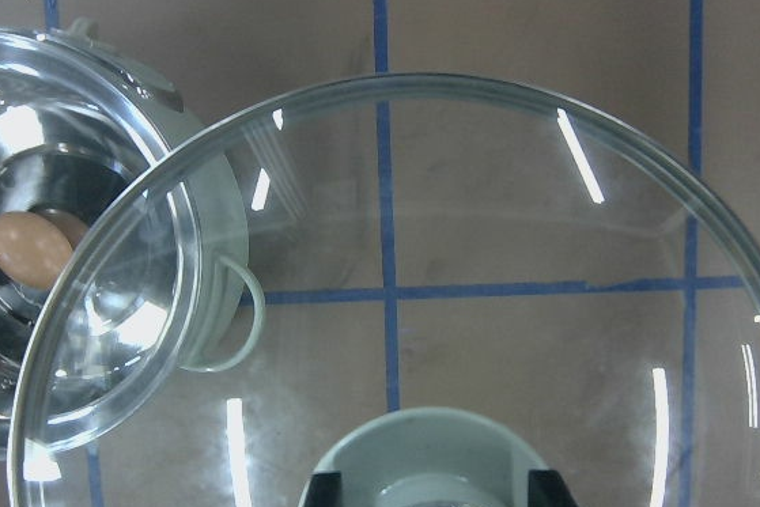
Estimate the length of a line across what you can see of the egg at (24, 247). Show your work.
Real size ≈ 4.4 cm
Opposite edges: (8, 275), (44, 217)
Size in pixels = sqrt((44 - 8)^2 + (275 - 217)^2) = 68 px
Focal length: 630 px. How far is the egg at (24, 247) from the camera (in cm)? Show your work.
Depth = focal length * real size / size in pixels = 630 * 4.4 / 68 = 40.8 cm
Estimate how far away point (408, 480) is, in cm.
14.6
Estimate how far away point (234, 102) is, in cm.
47.0
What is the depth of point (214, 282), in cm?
36.5
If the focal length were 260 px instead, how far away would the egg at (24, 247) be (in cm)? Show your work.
Depth = focal length * real size / size in pixels = 260 * 4.4 / 68 = 16.8 cm
